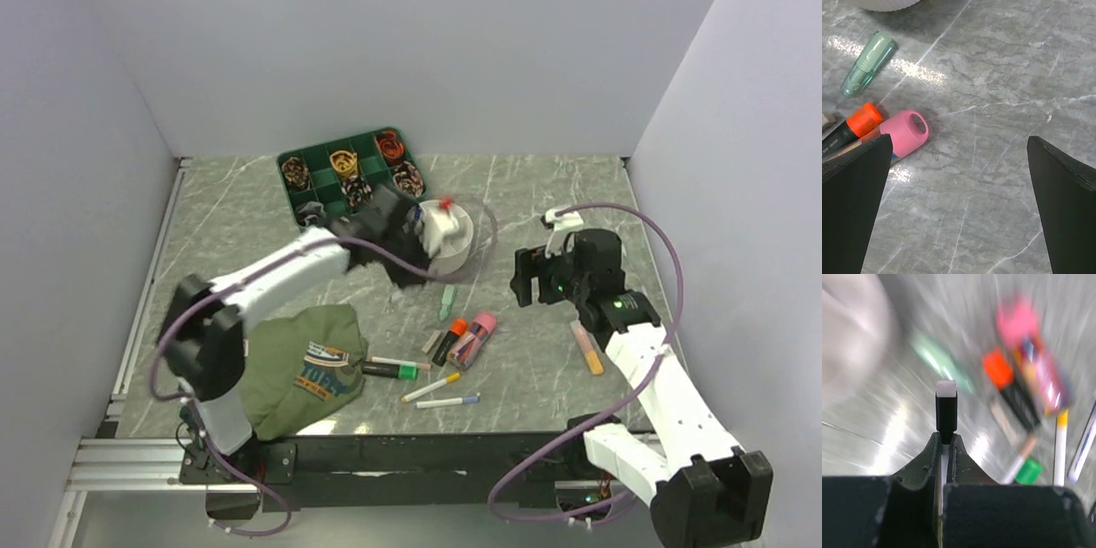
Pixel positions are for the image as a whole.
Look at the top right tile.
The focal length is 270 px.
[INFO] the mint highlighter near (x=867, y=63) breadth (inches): 1.1
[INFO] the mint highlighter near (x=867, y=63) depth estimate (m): 0.305
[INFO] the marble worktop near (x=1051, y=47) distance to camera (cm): 30.4
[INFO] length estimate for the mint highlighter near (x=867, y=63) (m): 0.084
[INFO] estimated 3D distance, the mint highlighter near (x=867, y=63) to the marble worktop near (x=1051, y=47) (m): 0.209
